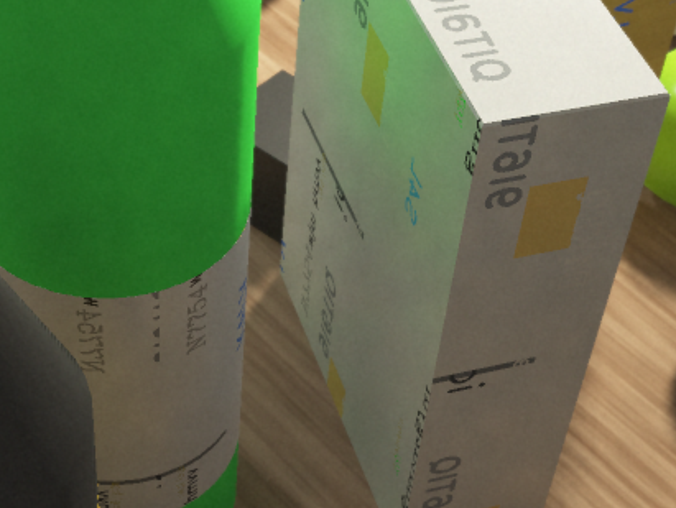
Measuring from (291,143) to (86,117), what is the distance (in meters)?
0.223

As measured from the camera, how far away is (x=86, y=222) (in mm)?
414

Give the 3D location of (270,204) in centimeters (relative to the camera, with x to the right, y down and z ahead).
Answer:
(-3.0, -2.2, 66.3)

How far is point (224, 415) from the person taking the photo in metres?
0.512

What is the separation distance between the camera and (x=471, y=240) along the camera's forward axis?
17.56 inches

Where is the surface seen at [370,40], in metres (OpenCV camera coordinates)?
(0.011, -0.069, 0.489)

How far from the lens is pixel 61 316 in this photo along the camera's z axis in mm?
443

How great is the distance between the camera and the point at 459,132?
1.407ft

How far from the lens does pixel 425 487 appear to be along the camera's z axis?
53.6 cm

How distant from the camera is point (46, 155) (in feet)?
1.304

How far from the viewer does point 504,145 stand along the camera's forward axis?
16.57 inches

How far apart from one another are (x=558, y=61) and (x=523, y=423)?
147 millimetres

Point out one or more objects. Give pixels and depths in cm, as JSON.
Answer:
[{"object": "box", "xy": [454, 186], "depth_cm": 44.0}]
